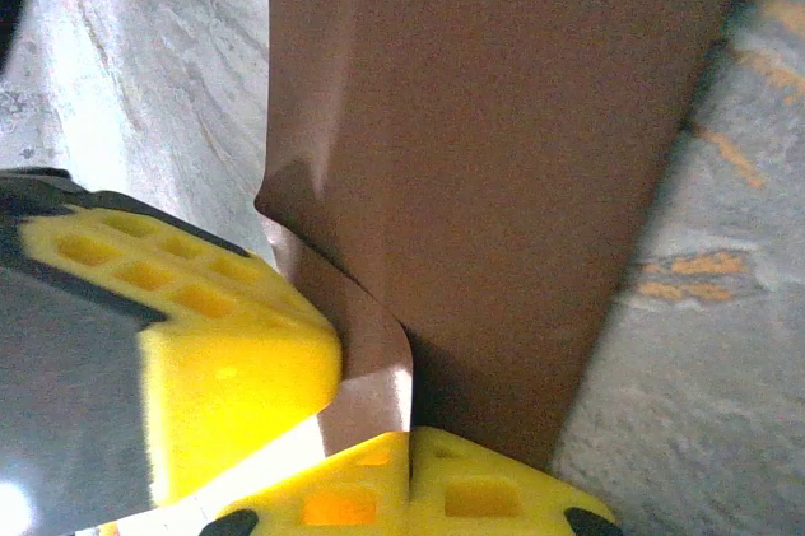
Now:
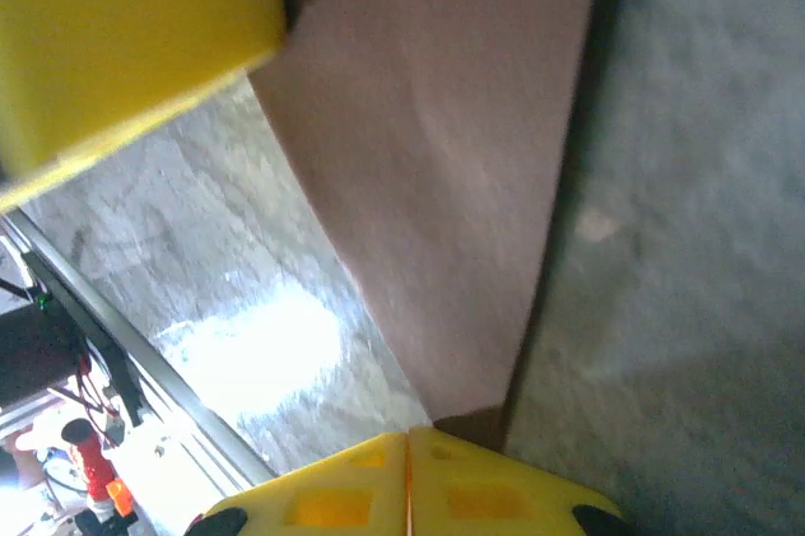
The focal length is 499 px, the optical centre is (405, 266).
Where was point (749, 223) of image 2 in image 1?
out of view
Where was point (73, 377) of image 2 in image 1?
hidden
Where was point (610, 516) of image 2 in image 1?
on the gripper
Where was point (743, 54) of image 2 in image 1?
out of view
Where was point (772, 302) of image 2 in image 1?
out of view
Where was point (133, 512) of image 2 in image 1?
out of view
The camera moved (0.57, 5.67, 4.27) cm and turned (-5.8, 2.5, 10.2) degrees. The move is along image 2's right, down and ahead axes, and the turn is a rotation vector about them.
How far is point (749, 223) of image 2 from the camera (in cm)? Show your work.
In image 1: out of view, so can't triangulate
Depth ≈ 4.2 cm
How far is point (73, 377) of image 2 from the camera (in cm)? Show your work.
In image 1: hidden, so can't triangulate
Depth ≈ 37.1 cm
